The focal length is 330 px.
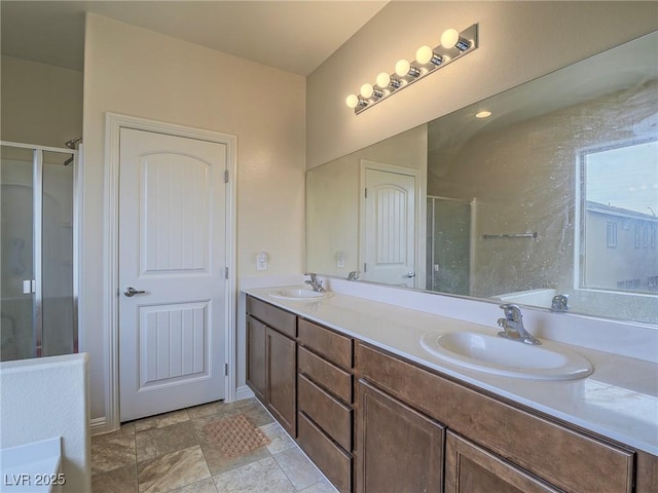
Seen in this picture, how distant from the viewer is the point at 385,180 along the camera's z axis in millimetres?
2098

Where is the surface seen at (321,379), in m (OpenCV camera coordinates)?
(-0.04, 0.65, 1.59)

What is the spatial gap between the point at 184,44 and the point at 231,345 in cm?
225

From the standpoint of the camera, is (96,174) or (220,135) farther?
(220,135)

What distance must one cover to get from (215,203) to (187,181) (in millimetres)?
246

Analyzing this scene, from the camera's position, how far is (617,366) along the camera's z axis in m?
0.96

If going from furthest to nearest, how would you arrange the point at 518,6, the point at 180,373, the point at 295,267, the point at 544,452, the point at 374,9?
1. the point at 295,267
2. the point at 180,373
3. the point at 374,9
4. the point at 518,6
5. the point at 544,452

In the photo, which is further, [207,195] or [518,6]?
[207,195]

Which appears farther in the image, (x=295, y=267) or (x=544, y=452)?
(x=295, y=267)

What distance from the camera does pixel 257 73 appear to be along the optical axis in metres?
2.65

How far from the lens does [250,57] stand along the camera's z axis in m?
2.55

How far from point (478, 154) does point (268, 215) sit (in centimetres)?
169

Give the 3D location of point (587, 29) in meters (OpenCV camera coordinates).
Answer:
(0.90, -0.76, 1.14)

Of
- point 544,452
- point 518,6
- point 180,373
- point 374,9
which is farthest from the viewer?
point 180,373

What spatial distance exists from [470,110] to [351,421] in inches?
59.3

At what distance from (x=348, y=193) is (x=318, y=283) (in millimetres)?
712

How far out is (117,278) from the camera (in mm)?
2150

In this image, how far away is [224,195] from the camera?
250 cm

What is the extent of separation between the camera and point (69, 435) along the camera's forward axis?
1.07m

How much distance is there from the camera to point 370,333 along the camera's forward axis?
1.34 meters

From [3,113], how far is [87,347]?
1.97 metres

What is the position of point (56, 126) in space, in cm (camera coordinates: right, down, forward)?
(-223, -98, 267)

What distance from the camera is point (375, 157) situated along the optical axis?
7.02ft
